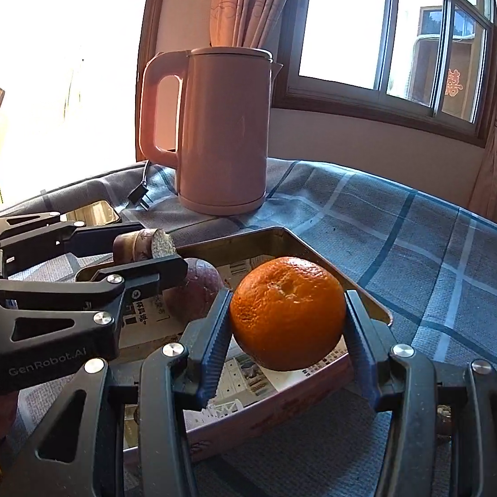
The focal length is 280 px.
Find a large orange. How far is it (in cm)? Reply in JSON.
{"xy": [288, 308], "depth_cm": 9.1}
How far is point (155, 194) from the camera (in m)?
0.397
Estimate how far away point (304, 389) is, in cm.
12.9
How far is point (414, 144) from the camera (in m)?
1.461
